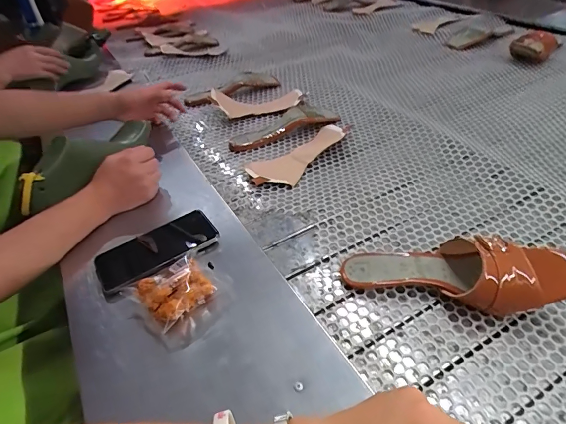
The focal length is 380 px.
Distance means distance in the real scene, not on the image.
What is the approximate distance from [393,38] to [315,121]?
2.134 feet

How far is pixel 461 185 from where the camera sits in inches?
24.62

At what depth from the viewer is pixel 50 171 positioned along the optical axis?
1.811ft

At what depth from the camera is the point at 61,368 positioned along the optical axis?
60.3cm

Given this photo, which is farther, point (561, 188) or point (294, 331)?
point (561, 188)

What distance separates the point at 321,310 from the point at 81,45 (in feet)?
3.649

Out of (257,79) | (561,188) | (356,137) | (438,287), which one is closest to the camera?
(438,287)

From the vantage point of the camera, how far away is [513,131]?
73.0 centimetres

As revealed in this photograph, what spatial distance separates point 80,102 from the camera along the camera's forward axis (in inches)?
28.22

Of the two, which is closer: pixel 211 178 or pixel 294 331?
pixel 294 331

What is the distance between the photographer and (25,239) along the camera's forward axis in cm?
49.4

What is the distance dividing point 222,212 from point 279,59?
0.773 metres

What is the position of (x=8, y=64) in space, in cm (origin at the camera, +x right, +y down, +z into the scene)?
(-63.5, -34.0, 86.5)

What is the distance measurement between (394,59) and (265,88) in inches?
15.88

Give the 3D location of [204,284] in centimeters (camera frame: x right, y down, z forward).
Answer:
(-9.2, 8.5, 44.2)

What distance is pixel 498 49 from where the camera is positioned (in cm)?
109.0

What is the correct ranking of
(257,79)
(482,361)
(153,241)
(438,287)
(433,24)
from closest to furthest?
(482,361), (438,287), (153,241), (257,79), (433,24)

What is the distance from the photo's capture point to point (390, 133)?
0.771m

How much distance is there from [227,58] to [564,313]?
1111 mm

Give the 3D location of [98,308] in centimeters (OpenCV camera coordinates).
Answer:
(-22.8, 12.0, 46.4)

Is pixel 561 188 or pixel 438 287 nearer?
pixel 438 287

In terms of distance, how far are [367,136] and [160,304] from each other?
0.538 m

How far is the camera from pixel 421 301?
0.462 meters
